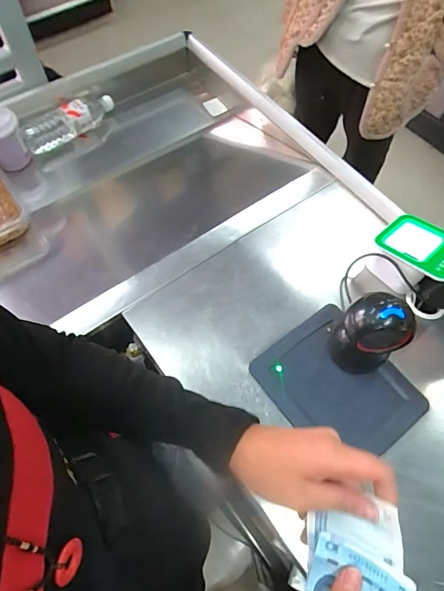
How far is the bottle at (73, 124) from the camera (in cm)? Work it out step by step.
Opposite edges: (25, 143), (113, 100)
Real size ≈ 23.1 cm
Size in the image = √((113 − 25)² + (143 − 100)²) = 98 px
Focal length ≈ 400 px
Distance from the camera = focal length × real size / size in the image = 400 × 23.1 / 98 = 94.3 cm
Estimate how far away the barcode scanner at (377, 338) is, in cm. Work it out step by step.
Opposite edges: (333, 361), (406, 303)
Real size ≈ 14.1 cm
Size in the image = √((406 − 333)² + (361 − 303)²) = 93 px
Distance from the camera = focal length × real size / size in the image = 400 × 14.1 / 93 = 60.6 cm
